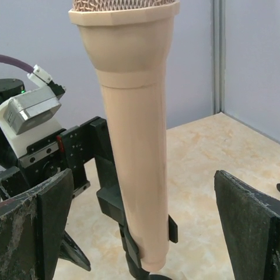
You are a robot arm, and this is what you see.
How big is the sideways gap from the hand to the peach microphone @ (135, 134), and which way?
Left by 0.4 centimetres.
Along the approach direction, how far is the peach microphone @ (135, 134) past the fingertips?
0.9 centimetres.
